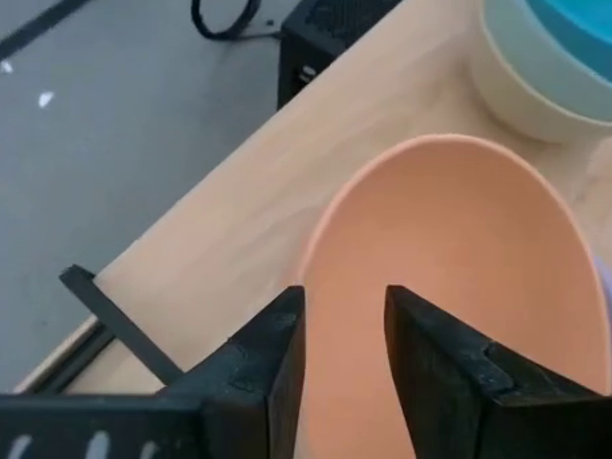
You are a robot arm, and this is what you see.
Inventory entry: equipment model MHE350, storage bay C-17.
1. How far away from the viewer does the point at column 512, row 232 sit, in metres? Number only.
0.19
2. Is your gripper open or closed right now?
My gripper is open, with a gap between its two fingers.
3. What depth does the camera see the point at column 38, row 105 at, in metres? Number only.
1.36
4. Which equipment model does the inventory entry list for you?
Model MHE350.
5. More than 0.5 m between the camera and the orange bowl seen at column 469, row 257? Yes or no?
no
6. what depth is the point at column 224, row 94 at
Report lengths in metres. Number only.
1.42
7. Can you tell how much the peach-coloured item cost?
No, I can't tell its price.
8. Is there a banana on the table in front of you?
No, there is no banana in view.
